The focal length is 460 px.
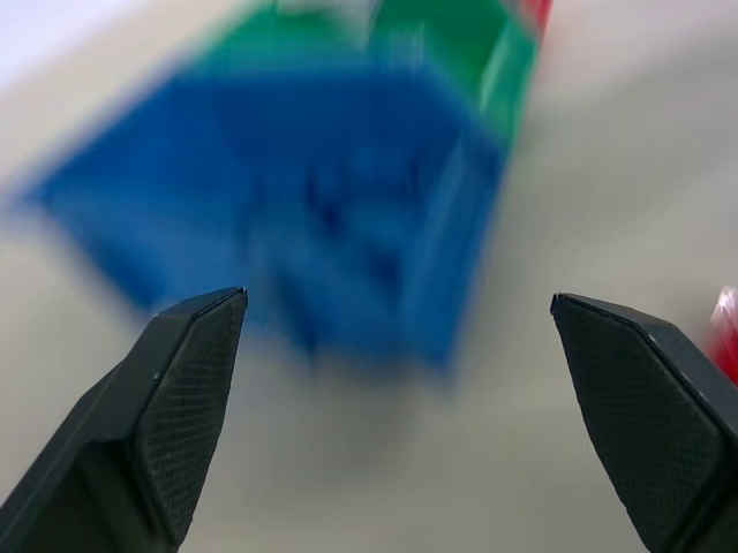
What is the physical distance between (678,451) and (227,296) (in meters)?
0.080

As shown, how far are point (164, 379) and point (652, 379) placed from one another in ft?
0.233

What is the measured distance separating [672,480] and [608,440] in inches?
0.55

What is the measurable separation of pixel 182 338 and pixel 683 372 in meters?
0.074

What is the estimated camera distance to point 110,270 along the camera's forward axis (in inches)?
7.51

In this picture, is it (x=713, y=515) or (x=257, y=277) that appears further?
(x=257, y=277)

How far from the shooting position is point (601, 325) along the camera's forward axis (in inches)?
3.22

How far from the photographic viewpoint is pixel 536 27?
0.285 m

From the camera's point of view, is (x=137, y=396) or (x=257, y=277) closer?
(x=137, y=396)

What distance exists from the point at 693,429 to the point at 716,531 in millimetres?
13

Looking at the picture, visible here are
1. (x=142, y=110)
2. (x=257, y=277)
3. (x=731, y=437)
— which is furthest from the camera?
(x=142, y=110)

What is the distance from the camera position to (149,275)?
0.181 metres

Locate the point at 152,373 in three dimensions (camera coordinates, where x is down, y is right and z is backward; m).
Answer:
(0.013, -0.030, -0.063)

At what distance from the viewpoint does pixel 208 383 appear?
0.077m

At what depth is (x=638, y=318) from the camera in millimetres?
77

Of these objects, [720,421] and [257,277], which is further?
[257,277]

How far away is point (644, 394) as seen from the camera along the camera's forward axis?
0.069 metres

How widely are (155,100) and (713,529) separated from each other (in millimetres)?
250

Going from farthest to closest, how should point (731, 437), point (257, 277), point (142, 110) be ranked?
point (142, 110)
point (257, 277)
point (731, 437)

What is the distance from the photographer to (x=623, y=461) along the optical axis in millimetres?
74

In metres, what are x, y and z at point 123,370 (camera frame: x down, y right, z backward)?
(0.013, -0.035, -0.064)

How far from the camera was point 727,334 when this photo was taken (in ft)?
0.504

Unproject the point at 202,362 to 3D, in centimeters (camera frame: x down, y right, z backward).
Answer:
(1.4, -2.7, -7.4)
